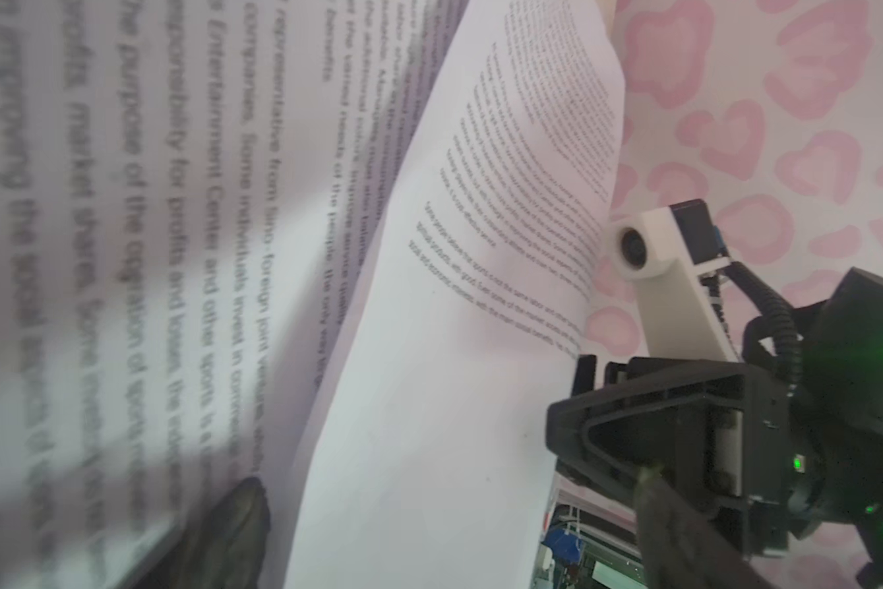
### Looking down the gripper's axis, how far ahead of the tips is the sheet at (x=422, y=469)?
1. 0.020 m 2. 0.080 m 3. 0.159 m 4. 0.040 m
4. 0.040 m

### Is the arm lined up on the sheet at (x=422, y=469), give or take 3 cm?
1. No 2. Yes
1. No

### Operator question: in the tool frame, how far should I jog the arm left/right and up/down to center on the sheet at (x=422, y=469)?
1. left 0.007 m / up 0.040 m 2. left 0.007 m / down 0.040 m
2. left 0.007 m / down 0.040 m

